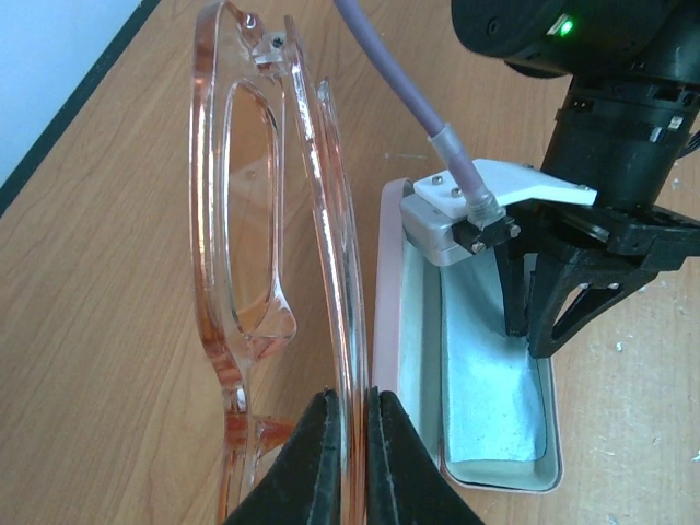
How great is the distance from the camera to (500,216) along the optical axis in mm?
184

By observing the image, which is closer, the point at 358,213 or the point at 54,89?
the point at 358,213

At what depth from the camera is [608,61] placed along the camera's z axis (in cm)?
16.8

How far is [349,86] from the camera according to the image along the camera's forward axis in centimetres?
36.8

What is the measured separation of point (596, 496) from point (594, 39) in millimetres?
241

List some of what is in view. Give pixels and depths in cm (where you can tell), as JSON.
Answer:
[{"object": "sunglasses", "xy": [235, 219]}, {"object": "pale pink-grey case", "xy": [388, 284]}, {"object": "light blue cloth", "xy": [492, 394], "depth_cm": 26.2}]

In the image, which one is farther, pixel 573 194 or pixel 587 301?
pixel 587 301

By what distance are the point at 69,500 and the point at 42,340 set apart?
10.1 cm

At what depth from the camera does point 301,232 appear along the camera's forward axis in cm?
31.2

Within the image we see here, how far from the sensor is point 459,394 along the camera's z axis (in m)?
0.261

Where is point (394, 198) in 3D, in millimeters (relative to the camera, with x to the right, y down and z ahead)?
(28, -39, 254)

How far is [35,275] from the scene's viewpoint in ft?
0.975

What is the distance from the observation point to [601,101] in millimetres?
192

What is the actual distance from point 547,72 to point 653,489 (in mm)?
242

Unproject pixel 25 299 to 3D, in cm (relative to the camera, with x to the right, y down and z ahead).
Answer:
(-22.0, 2.4, 29.0)

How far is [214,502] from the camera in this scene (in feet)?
0.798

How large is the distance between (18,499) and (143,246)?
0.543 feet

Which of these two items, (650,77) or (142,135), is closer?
(650,77)
